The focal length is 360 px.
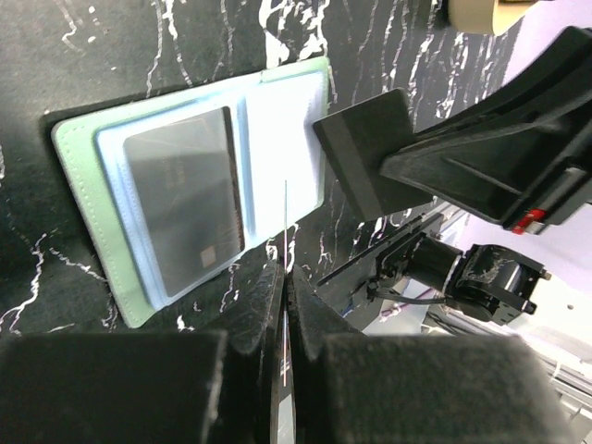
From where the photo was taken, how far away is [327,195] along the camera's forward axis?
0.938ft

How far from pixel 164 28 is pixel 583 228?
0.710m

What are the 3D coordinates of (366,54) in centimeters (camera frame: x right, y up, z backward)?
(5.5, 12.1, -25.6)

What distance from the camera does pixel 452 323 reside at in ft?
2.515

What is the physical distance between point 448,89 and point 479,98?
0.455 feet

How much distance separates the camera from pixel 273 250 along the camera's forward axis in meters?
0.256

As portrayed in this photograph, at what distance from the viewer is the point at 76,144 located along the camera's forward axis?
0.415 ft

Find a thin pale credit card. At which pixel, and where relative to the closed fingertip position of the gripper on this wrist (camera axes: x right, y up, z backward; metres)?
[286,222], offset (0.000, 0.020, -0.099)

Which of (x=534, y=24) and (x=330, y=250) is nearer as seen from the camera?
(x=330, y=250)

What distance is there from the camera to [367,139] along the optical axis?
21.3cm

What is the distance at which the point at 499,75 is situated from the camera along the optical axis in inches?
21.34

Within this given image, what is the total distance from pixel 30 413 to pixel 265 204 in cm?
19.2

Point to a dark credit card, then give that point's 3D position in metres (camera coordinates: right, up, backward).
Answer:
[180, 199], at (-0.050, 0.012, -0.168)

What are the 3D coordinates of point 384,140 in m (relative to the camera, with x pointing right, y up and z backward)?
(0.055, 0.049, -0.212)

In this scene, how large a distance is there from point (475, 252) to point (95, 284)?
0.426 metres

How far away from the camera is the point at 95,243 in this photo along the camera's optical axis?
5.79 inches

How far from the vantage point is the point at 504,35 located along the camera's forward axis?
0.490m

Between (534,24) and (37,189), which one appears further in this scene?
(534,24)

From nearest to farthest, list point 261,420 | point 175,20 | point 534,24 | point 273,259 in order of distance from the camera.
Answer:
point 261,420 → point 175,20 → point 273,259 → point 534,24
